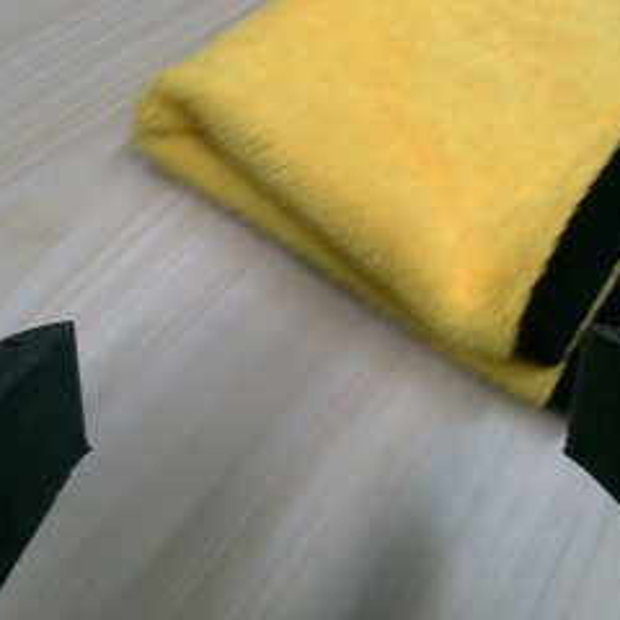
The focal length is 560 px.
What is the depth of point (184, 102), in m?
0.169
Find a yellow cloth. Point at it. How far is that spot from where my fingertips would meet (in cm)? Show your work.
Where the fingertips would meet: at (324, 347), depth ≈ 11.4 cm
Yellow cloth: at (399, 127), depth ≈ 17.7 cm
Forward = object depth - fingertip depth = 17.7 - 11.4 = 6.3 cm
Right of the fingertips ≈ 2.9 cm
Down from the fingertips ≈ -6.5 cm
Straight-line distance = sqrt(forward^2 + right^2 + down^2) = sqrt(6.3^2 + 2.9^2 + (-6.5)^2) = 9.5 cm
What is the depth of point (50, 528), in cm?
12.7
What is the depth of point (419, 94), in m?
0.187
